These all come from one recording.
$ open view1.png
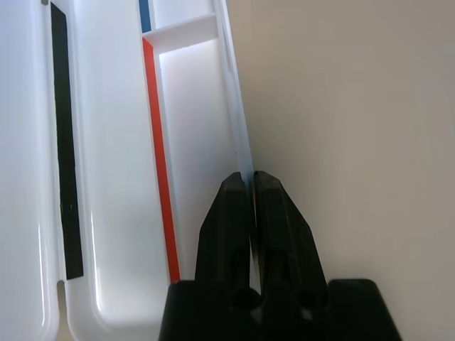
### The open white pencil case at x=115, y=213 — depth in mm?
135

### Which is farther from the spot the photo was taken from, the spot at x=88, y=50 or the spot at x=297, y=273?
spot at x=88, y=50

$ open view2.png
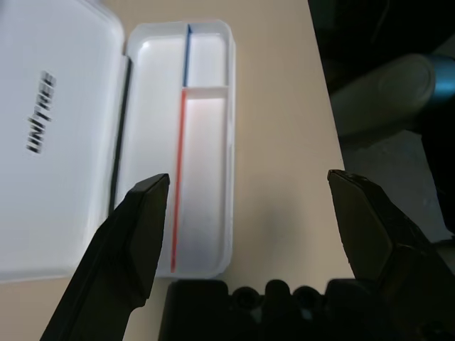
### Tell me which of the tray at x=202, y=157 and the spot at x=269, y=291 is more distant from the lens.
tray at x=202, y=157

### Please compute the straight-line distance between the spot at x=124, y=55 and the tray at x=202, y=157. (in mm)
112

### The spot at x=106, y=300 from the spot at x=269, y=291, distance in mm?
42

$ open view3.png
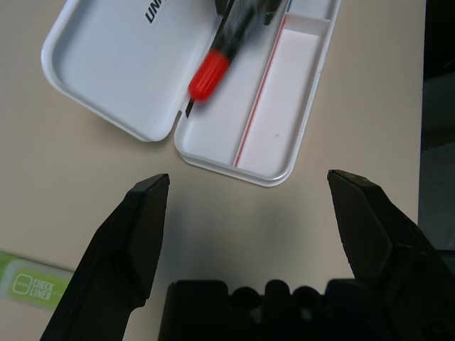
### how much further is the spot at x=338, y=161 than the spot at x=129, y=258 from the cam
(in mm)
123

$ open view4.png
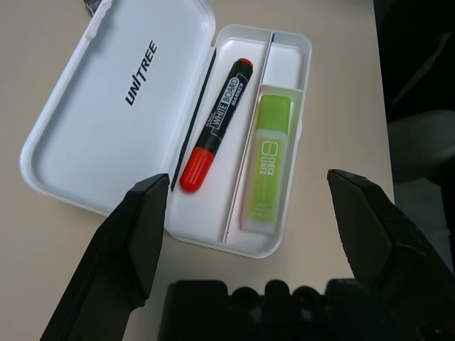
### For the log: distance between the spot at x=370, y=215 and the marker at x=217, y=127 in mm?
144

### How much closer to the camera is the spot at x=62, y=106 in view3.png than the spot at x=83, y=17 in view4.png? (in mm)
54

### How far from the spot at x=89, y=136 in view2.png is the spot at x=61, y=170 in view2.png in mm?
31

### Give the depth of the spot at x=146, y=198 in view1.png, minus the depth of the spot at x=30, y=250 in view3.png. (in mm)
-52

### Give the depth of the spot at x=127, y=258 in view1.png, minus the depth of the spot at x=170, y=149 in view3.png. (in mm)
-69

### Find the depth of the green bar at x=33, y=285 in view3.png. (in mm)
177

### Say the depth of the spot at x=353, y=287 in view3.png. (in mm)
63

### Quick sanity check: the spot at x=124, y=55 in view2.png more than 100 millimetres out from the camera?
yes

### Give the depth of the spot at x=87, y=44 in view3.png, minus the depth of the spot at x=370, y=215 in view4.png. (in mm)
54

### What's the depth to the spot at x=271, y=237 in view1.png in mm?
79

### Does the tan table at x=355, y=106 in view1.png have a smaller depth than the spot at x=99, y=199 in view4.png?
yes

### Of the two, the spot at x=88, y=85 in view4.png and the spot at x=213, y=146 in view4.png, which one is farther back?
spot at x=213, y=146 in view4.png

